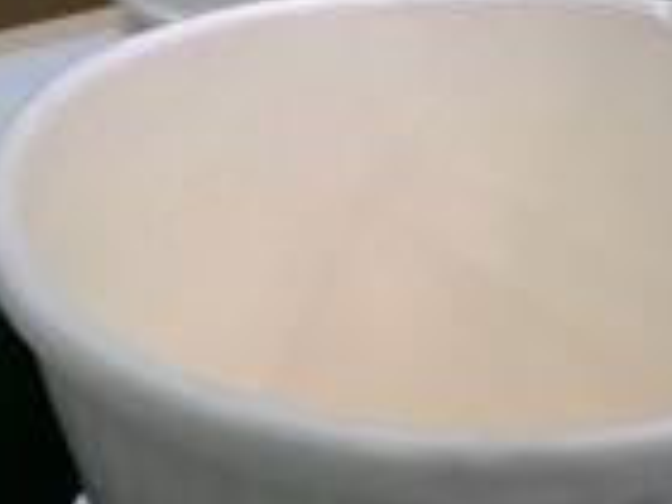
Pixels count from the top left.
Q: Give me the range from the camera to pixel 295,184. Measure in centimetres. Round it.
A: Approximately 10 centimetres
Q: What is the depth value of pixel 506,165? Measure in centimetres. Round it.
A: Approximately 11 centimetres
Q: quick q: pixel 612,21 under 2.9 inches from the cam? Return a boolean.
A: False
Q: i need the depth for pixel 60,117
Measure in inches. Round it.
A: Approximately 4 inches
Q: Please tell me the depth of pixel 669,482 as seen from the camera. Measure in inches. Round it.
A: Approximately 2 inches
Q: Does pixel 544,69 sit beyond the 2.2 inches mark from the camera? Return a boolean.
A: True
